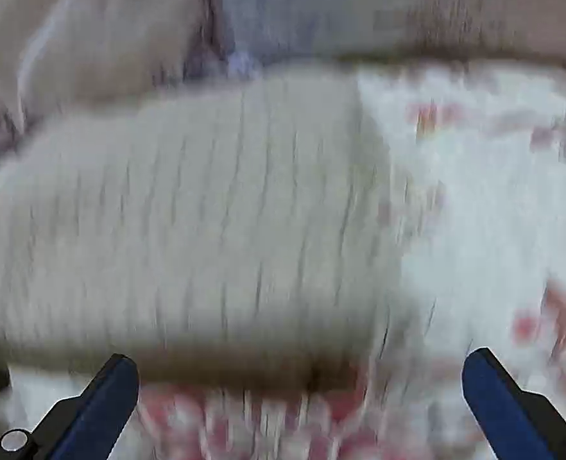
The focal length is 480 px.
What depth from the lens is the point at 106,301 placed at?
20.2 centimetres

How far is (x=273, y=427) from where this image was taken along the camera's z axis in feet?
0.481

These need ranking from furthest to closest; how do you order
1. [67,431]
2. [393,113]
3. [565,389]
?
[393,113] > [565,389] > [67,431]

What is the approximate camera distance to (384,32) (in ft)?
0.921

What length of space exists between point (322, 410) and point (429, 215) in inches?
4.21

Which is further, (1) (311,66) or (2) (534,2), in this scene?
(1) (311,66)

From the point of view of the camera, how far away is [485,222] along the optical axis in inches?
7.70

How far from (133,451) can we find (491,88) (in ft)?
1.008

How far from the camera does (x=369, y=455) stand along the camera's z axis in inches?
5.19

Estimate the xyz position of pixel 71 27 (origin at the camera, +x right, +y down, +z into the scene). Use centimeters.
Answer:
(-16.3, -15.8, 29.1)

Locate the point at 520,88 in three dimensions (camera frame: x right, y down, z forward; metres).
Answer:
(0.168, -0.105, 0.277)

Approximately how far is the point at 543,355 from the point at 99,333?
0.616ft

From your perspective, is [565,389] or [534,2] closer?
[565,389]

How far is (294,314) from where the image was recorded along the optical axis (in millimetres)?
172

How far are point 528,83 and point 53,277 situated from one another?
1.104 ft

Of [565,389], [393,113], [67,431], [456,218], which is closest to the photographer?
[67,431]

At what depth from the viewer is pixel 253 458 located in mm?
139

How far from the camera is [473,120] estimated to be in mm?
258

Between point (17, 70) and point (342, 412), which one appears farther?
point (17, 70)

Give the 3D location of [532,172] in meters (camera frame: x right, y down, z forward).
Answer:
(0.133, -0.033, 0.213)

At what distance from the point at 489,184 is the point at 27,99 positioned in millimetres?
364

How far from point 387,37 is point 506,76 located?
3.60 inches

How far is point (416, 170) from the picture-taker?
23.3cm
